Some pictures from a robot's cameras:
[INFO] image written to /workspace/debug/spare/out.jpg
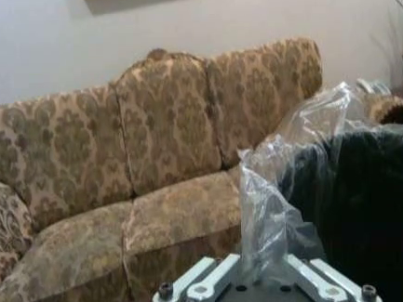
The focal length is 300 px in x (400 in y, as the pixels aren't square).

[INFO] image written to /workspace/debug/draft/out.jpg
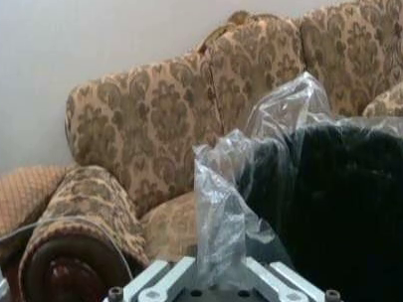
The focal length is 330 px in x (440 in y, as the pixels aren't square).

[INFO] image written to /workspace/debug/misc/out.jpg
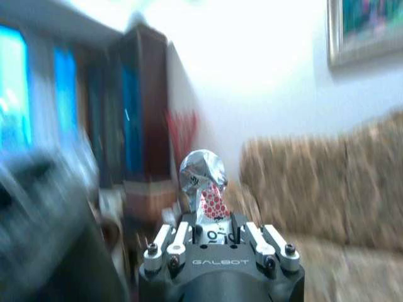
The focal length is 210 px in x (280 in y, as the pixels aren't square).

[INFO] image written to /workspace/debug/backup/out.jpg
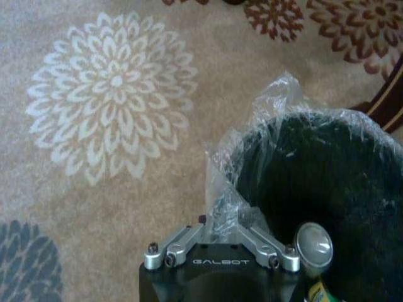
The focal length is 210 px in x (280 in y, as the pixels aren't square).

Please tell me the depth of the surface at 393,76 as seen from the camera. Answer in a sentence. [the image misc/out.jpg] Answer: The image puts the surface at 393,76 at a depth of 3.4 feet.
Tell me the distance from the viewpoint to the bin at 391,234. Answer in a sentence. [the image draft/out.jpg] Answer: The estimated depth of the bin at 391,234 from the camera is 1.0 feet.
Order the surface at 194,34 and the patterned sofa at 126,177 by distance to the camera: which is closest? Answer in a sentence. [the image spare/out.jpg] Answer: Comparing how far the surface at 194,34 and the patterned sofa at 126,177 are from the camera, the nearer is the patterned sofa at 126,177.
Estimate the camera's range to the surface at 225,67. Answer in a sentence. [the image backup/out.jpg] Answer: The range from the camera to the surface at 225,67 is 2.0 feet.
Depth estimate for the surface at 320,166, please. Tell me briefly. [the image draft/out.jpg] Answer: The camera depth at the surface at 320,166 is 1.0 feet.
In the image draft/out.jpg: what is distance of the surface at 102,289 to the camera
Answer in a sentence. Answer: The z-distance from the camera to the surface at 102,289 is 3.4 feet.
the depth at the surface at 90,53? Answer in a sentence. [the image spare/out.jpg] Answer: The distance from the camera to the surface at 90,53 is 6.6 feet.
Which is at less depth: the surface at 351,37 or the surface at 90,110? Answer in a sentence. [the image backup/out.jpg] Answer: The surface at 351,37 and the surface at 90,110 differ in depth, and the closer of them is the surface at 90,110.
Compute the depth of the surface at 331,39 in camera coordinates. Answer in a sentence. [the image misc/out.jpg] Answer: The camera is separated from the surface at 331,39 by 3.8 feet.
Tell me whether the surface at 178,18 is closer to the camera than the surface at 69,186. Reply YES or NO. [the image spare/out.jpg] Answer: NO
